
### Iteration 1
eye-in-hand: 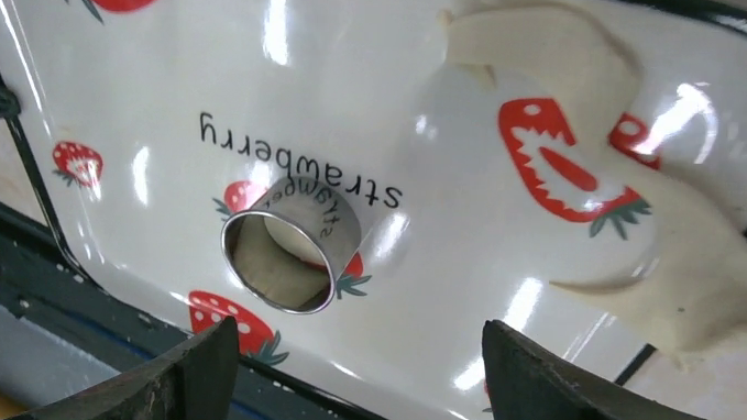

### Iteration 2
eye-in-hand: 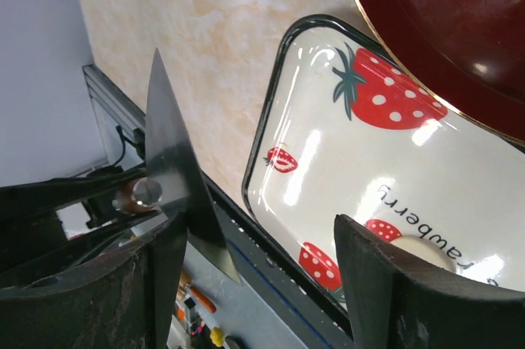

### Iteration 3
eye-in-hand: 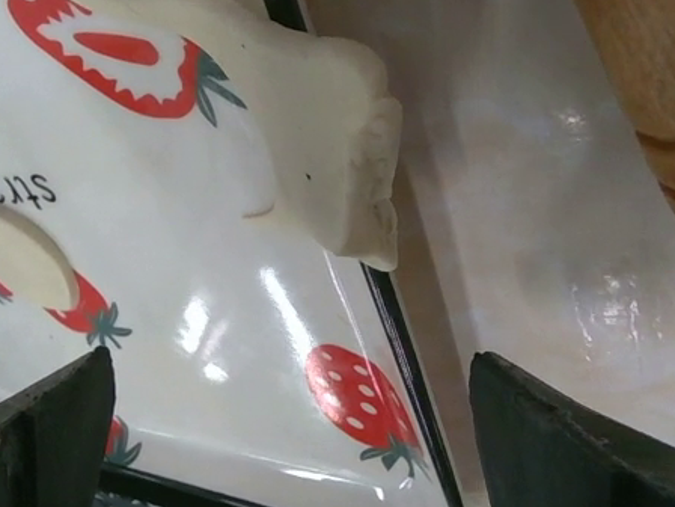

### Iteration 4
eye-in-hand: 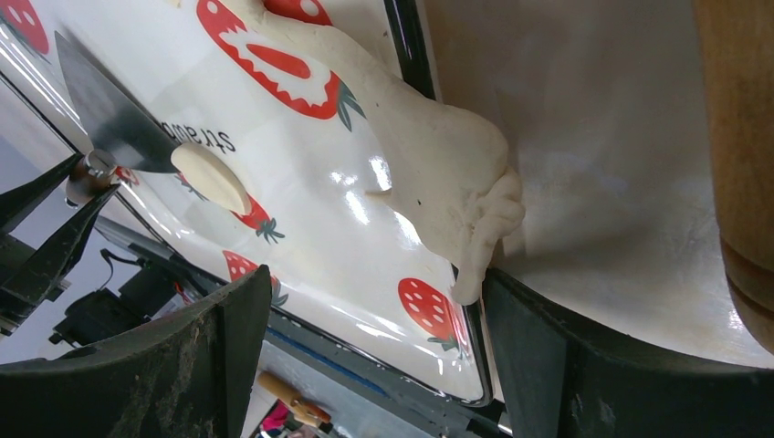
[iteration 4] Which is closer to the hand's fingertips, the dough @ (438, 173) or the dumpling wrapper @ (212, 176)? The answer is the dough.
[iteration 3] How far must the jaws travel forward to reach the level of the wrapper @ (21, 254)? Around 3.4 inches to go.
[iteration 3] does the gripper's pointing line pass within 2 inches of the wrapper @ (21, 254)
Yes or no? no
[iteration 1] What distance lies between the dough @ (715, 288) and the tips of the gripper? My estimate: 5.7 inches.
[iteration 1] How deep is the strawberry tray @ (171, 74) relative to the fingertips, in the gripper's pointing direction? Around 5.2 inches to go.
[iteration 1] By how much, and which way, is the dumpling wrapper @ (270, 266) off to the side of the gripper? 2.0 inches to the left, more or less.
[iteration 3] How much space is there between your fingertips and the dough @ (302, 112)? Distance is 2.3 inches.
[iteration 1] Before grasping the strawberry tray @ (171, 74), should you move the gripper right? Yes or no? no
